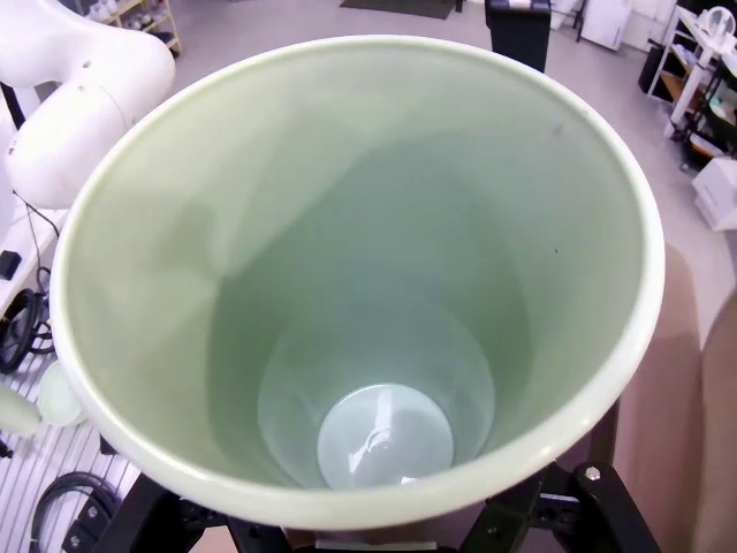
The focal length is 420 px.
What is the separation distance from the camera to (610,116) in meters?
2.067

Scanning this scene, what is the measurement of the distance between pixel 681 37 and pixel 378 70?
303.3 cm

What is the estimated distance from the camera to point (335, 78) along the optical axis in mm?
108

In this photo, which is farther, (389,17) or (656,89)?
(389,17)

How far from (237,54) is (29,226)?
2.317 m

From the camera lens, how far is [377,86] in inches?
4.29

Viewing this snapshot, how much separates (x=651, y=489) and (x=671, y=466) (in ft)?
0.128

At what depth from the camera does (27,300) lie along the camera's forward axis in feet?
1.905

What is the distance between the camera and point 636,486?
13.34 inches

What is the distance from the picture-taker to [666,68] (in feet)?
6.728

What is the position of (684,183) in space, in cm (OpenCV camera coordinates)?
(170.1, -56.1, 179.7)

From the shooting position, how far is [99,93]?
0.344m

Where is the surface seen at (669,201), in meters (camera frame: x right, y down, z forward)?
(1.496, -0.430, 1.717)

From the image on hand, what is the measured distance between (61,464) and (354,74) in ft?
2.309

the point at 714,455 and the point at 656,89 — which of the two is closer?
the point at 714,455

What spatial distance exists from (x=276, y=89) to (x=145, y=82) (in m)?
0.416

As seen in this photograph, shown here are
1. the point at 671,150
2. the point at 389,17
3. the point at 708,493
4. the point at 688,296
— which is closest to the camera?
the point at 708,493

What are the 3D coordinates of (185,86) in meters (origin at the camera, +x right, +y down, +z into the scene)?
(-1.186, -1.255, 2.246)

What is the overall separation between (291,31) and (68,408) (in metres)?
2.931

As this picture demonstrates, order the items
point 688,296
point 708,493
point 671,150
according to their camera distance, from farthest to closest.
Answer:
point 671,150 > point 688,296 > point 708,493

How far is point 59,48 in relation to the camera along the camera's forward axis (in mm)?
313

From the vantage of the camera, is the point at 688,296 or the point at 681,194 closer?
the point at 688,296

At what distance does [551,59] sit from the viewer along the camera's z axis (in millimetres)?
2404
